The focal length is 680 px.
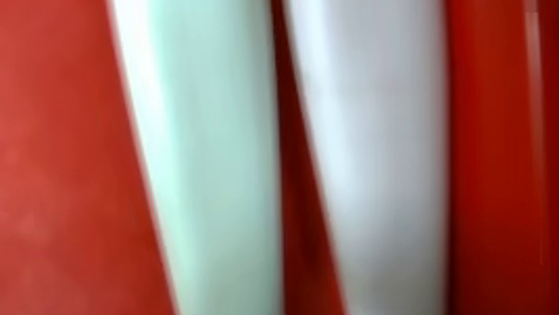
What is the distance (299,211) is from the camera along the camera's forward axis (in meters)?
0.109

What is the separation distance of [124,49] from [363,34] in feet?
0.113

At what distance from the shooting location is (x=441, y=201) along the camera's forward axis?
0.345 feet

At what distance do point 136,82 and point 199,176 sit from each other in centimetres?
1.6

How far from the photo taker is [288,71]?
105 mm

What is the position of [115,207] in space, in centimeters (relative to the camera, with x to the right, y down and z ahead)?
(-2.7, 0.8, 10.8)

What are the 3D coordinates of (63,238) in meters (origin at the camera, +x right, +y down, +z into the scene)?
(-0.036, 0.013, 0.109)

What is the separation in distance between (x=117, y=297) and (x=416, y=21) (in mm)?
64

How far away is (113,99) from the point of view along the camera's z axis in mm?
105

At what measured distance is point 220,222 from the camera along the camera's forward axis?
0.099m

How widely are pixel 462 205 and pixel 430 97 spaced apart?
0.72 inches

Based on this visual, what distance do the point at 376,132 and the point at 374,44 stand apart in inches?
0.50

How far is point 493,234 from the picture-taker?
10.6cm

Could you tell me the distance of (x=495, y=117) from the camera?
102 mm

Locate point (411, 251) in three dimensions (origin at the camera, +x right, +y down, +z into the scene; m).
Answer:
(0.020, 0.015, 0.106)

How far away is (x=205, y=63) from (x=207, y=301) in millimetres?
36

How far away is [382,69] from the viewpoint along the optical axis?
10.0 cm

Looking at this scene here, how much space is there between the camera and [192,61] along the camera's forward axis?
3.70 inches
